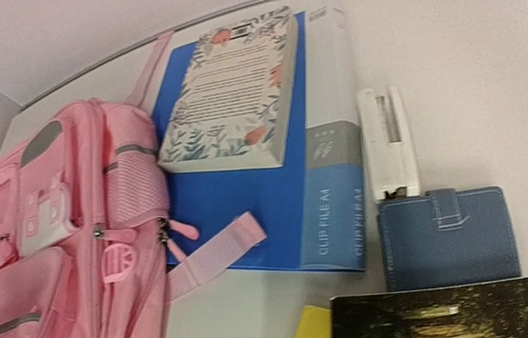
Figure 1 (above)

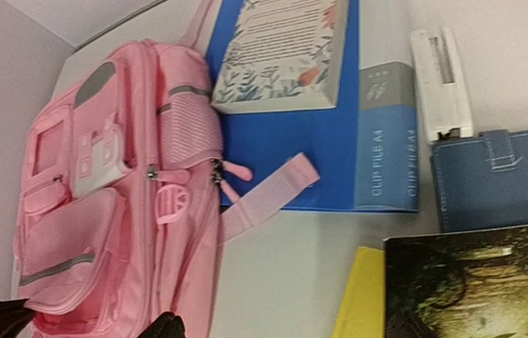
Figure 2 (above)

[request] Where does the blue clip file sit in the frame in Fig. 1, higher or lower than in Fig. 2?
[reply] lower
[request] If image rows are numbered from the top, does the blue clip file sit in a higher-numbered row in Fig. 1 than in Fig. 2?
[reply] yes
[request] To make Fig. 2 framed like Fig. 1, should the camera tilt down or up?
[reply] up
